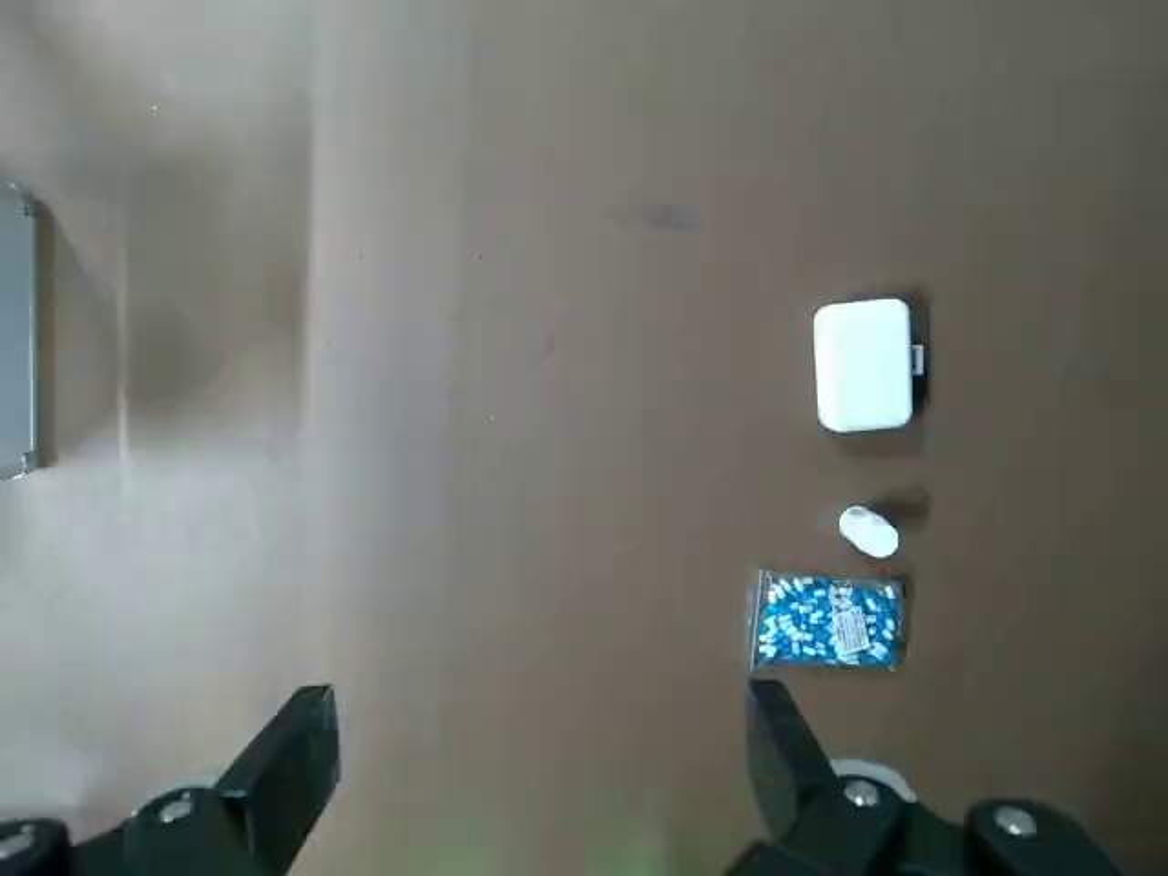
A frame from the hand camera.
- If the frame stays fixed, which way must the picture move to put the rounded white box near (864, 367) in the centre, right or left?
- Left
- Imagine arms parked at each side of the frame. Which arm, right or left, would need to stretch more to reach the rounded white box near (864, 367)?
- Left
